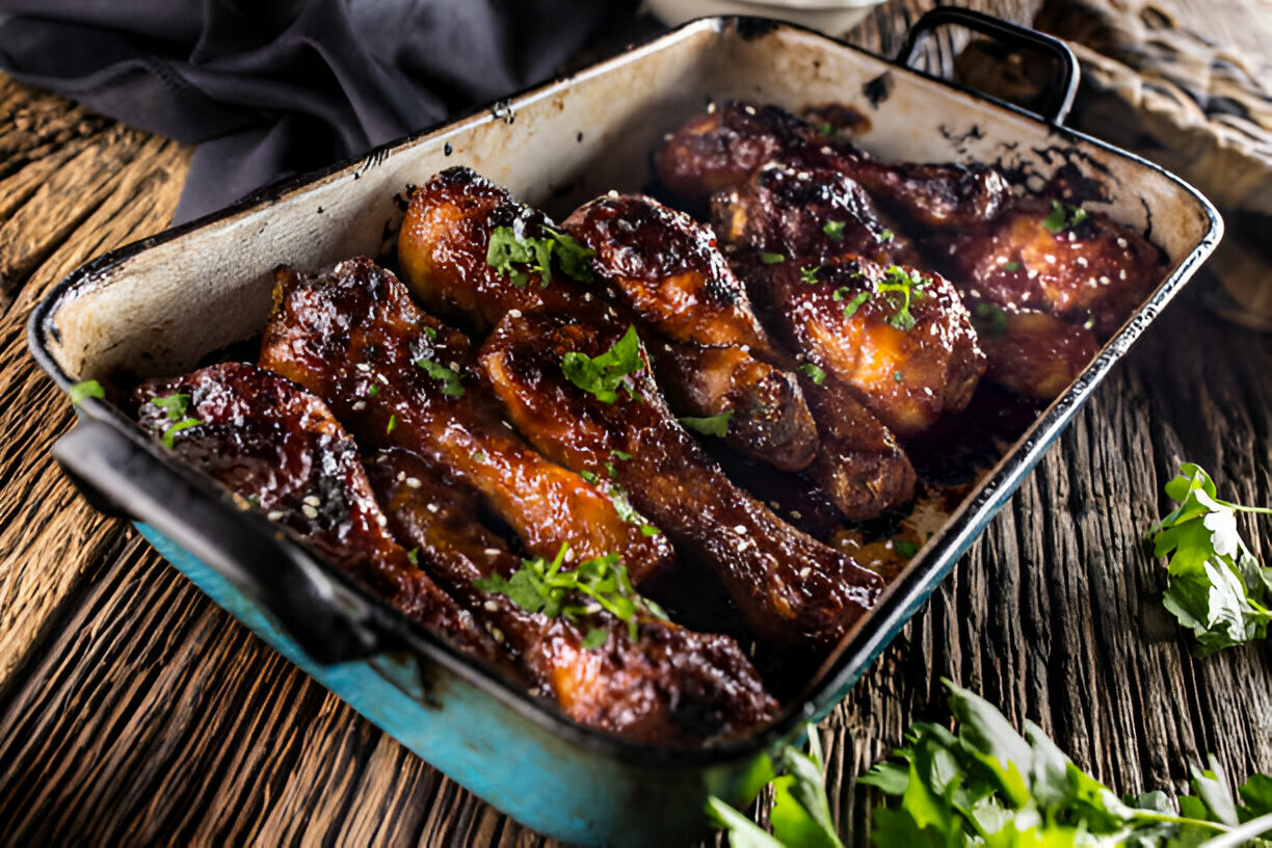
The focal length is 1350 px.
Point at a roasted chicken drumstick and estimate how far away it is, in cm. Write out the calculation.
Location: (669, 472)
Endpoints: (501, 323), (845, 632)
Size in pixels = √((845 - 501)² + (632 - 323)²) = 462 px
Real size ≈ 13.0 cm
Depth = focal length · real size / size in pixels = 1350 · 13.0 / 462 = 38.0 cm
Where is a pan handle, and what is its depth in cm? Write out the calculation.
Location: (222, 541)
Endpoints: (65, 435), (391, 648)
Size in pixels = √((391 - 65)² + (648 - 435)²) = 389 px
Real size ≈ 8.4 cm
Depth = focal length · real size / size in pixels = 1350 · 8.4 / 389 = 29.2 cm
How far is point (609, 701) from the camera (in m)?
0.319
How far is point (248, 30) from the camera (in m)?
0.511
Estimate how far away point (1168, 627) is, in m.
0.426
